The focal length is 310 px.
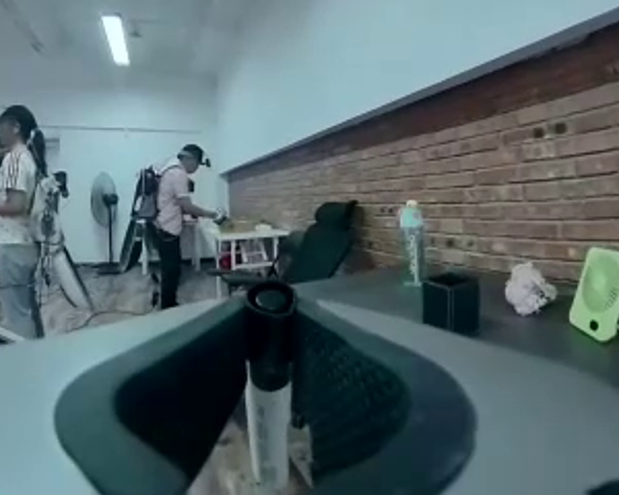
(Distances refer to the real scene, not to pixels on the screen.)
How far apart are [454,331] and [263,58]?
2757 millimetres

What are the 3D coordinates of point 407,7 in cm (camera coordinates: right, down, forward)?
(42.6, -93.2, 98.2)

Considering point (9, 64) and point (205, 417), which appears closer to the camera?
point (205, 417)

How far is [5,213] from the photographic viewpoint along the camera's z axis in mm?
1174

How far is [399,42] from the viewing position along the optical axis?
1.072 meters

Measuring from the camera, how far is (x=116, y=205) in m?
4.227

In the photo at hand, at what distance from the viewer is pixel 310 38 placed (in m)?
1.693

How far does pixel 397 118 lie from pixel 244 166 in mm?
2515

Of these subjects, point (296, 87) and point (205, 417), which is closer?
point (205, 417)

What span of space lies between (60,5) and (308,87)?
359.5 centimetres

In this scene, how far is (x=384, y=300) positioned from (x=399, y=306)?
0.066m

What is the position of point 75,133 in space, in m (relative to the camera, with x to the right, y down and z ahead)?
(-3.589, -1.546, 3.766)

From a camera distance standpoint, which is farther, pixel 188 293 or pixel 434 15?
pixel 188 293

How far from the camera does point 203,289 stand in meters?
3.569

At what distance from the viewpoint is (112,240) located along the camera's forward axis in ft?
14.147

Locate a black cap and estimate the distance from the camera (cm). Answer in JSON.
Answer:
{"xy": [269, 384], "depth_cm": 11.7}

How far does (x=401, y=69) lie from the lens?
110.5cm

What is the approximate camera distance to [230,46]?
139.79 inches
